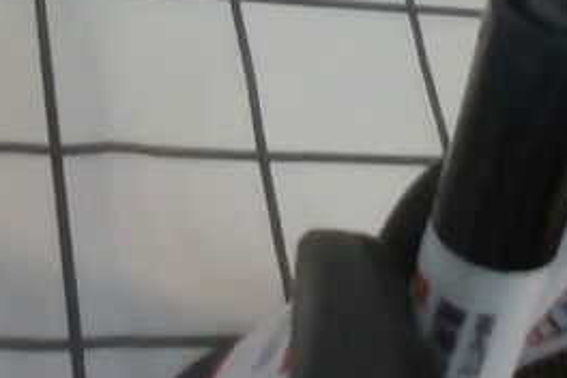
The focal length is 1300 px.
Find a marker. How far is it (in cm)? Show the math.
Pixel: (563, 39)
Opposite edges: (443, 174), (564, 222)
Apparent size = sqrt((564 - 443)^2 + (222 - 174)^2) = 130 px
Actual size: about 1.4 cm
Depth = focal length * actual size / apparent size = 1300 * 1.4 / 130 = 14.0 cm
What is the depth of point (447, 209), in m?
0.147
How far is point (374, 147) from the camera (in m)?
0.290
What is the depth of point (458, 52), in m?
0.313
